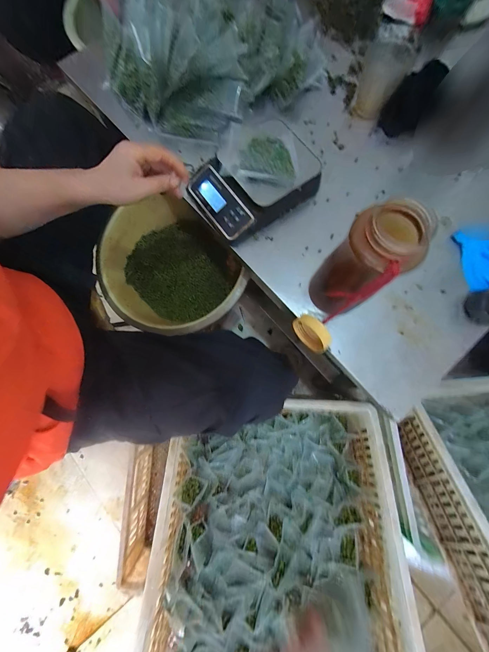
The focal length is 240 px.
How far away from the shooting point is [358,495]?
495mm

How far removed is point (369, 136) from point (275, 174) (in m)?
0.28

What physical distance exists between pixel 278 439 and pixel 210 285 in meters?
0.41

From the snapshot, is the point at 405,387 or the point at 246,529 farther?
the point at 246,529

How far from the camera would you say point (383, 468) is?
49.4 centimetres

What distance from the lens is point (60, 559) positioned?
72.9 cm

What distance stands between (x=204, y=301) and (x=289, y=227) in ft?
0.93

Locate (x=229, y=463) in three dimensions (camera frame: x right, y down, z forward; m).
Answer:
(-0.034, 0.301, 0.528)

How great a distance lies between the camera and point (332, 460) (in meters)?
0.53

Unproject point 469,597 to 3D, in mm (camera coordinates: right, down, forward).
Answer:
(412, 497, 440)

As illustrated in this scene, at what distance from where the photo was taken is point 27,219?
34.6cm

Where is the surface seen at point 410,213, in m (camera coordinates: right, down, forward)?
(0.185, -0.125, 0.268)

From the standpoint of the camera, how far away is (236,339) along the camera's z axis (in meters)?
0.40

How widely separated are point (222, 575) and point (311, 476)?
0.24 meters

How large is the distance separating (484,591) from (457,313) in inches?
18.73

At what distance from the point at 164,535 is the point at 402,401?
48.5 centimetres

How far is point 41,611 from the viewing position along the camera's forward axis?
2.312 ft

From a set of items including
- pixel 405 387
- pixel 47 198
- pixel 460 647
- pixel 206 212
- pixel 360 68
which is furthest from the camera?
pixel 460 647

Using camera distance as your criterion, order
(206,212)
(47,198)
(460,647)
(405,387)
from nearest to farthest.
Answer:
(47,198), (405,387), (206,212), (460,647)

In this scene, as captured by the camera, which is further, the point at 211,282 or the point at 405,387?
the point at 211,282

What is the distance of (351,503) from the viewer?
48.9 centimetres

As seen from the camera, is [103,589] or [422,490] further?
[103,589]

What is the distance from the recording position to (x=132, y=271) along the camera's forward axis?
62.9 centimetres
